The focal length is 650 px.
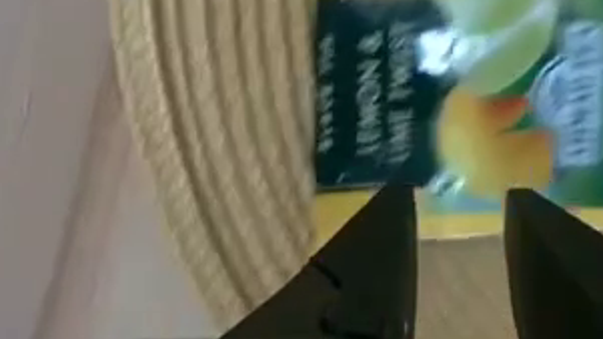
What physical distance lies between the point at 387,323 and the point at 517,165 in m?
0.087

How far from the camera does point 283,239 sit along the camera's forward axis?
0.147 metres

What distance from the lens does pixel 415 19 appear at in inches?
5.22

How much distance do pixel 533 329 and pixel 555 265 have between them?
15mm

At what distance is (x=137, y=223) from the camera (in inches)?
5.78

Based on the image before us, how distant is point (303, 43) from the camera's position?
13.7cm

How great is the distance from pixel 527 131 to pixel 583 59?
21mm

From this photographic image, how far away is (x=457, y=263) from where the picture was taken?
15.0cm

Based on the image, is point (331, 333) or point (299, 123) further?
point (299, 123)

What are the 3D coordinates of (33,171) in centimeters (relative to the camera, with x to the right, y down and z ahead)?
(-5.4, 0.0, 14.4)

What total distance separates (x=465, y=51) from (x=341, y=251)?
0.230 ft

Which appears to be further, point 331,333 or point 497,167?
point 497,167

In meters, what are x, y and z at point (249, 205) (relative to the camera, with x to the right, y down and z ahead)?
(-0.011, 0.007, 0.145)

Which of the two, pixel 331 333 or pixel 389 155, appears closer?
pixel 331 333

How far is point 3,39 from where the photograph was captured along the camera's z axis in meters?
0.137

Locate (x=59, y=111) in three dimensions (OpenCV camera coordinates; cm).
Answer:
(-4.8, -1.2, 14.1)

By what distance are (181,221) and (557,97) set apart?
3.41 inches

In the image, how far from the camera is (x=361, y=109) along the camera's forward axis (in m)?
0.137

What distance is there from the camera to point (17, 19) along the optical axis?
0.445 feet

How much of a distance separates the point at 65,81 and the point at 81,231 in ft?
0.104

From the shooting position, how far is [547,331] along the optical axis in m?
0.082
